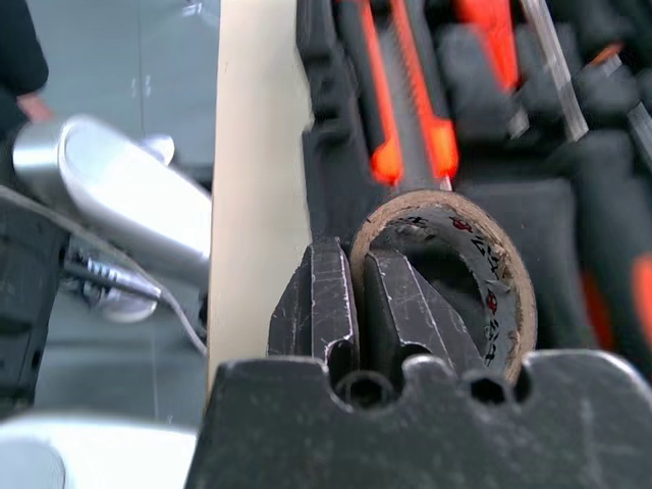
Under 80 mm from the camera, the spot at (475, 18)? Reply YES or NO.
NO

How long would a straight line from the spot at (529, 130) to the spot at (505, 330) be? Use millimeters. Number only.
85

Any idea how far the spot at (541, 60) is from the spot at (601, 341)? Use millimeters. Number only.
107

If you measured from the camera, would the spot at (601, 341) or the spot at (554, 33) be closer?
spot at (601, 341)

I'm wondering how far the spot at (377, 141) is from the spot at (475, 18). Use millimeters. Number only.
75

